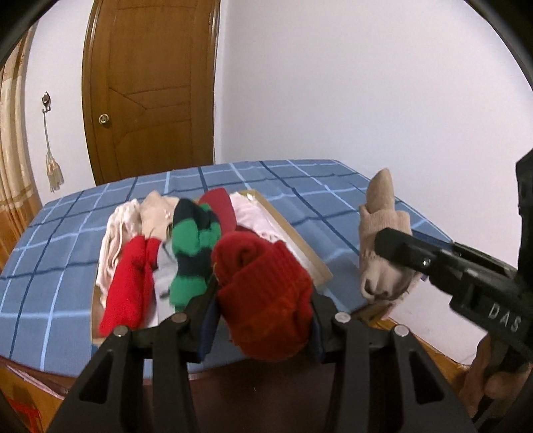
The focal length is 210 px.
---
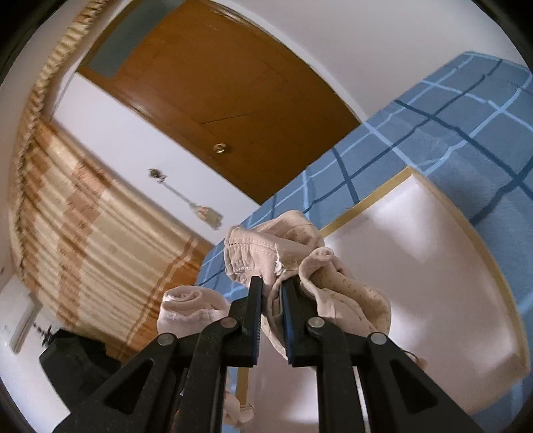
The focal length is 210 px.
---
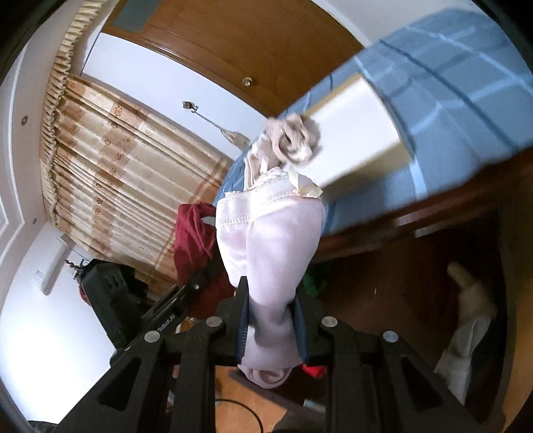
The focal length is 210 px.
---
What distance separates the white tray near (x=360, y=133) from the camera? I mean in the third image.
Judging by eye, the white tray near (x=360, y=133) is 241 mm from the camera.
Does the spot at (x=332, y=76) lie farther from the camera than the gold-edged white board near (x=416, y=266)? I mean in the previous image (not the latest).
Yes
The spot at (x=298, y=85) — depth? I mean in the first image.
The z-distance from the camera to the spot at (x=298, y=85) is 756 mm.
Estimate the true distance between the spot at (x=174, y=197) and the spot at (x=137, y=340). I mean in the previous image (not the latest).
The vector from the spot at (x=174, y=197) to the spot at (x=137, y=340) has a length of 1729 mm.
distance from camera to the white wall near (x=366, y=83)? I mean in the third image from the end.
The white wall near (x=366, y=83) is at a depth of 527 mm.
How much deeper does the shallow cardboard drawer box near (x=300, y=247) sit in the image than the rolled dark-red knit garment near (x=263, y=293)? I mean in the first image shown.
Compared with the rolled dark-red knit garment near (x=263, y=293), the shallow cardboard drawer box near (x=300, y=247) is farther from the lens by 220 mm.
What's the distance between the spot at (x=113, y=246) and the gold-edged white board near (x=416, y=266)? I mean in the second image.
The gold-edged white board near (x=416, y=266) lies at a distance from the spot at (x=113, y=246) of about 1653 mm.
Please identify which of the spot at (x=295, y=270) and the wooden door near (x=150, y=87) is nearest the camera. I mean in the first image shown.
Between the spot at (x=295, y=270) and the wooden door near (x=150, y=87), the one closer to the camera is the spot at (x=295, y=270).
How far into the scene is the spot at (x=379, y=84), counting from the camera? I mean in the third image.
The depth of the spot at (x=379, y=84) is 252 mm.
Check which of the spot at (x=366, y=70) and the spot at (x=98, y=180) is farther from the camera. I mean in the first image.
Of the spot at (x=366, y=70) and the spot at (x=98, y=180), the camera is farther from the spot at (x=98, y=180).
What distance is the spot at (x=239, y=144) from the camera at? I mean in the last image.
Along the camera's viewing axis, the spot at (x=239, y=144) is 1419 mm out.
